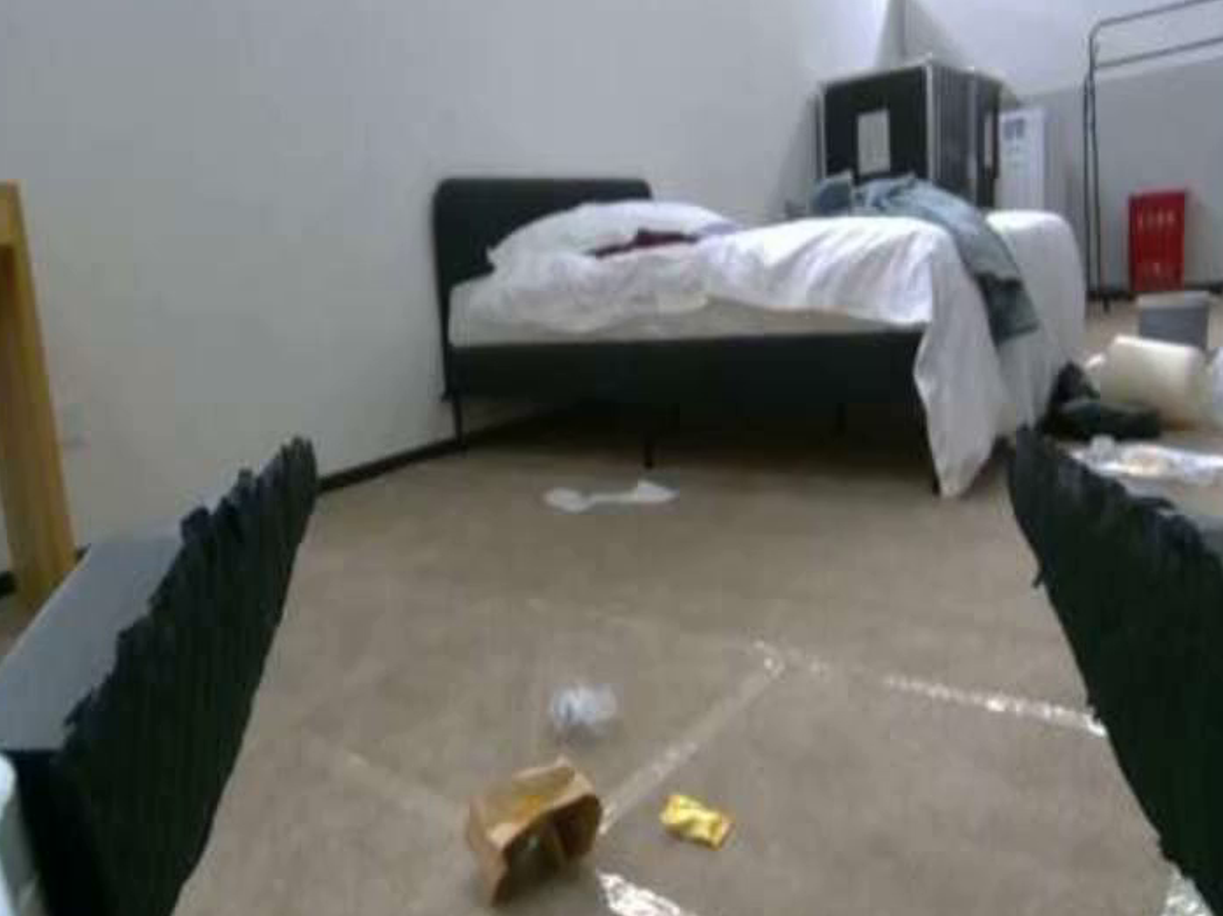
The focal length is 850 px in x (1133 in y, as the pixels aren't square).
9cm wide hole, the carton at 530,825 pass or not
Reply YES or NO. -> NO
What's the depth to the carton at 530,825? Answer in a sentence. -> From the viewpoint of this photo, the carton at 530,825 is 96.6cm away.
